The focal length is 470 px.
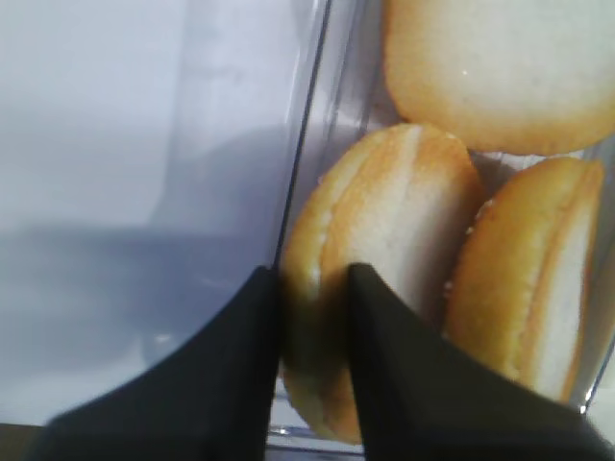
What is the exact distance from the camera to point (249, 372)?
7.3 centimetres

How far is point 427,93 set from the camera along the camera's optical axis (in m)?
0.136

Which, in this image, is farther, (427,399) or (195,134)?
(195,134)

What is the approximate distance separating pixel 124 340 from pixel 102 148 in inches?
2.87

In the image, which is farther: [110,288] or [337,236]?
[110,288]

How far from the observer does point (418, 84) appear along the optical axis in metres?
0.135

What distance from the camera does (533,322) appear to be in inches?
4.27

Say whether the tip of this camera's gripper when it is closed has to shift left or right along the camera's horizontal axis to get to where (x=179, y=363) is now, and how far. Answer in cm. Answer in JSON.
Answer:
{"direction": "left", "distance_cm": 2.1}

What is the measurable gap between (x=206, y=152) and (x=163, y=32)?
0.040 meters

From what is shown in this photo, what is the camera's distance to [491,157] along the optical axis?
0.555 feet

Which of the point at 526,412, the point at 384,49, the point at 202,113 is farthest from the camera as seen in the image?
the point at 202,113

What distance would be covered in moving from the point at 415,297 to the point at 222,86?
3.58 inches

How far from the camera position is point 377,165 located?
11.6 centimetres

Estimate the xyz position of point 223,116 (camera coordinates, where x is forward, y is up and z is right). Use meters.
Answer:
(0.159, 0.031, -0.029)

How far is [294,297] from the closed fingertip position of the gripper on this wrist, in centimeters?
1.4

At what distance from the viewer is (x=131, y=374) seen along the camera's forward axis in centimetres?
18.3

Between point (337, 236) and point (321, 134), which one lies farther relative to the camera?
point (321, 134)

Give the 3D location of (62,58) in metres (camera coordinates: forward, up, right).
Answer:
(0.150, 0.047, -0.077)

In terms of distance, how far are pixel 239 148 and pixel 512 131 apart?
0.288 ft

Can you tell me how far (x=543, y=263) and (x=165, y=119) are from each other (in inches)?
4.74

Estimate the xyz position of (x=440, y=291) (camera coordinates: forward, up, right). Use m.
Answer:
(0.138, -0.024, 0.039)

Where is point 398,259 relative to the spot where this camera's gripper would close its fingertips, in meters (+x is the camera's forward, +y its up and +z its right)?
(0.004, 0.014, 0.023)

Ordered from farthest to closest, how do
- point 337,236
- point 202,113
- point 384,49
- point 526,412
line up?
point 202,113
point 384,49
point 337,236
point 526,412

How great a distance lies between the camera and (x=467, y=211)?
0.142 metres

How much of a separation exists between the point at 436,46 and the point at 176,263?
114 mm

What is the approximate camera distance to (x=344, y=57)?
0.514 feet

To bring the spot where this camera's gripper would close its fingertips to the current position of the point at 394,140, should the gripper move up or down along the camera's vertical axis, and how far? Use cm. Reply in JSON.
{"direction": "up", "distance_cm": 4.5}
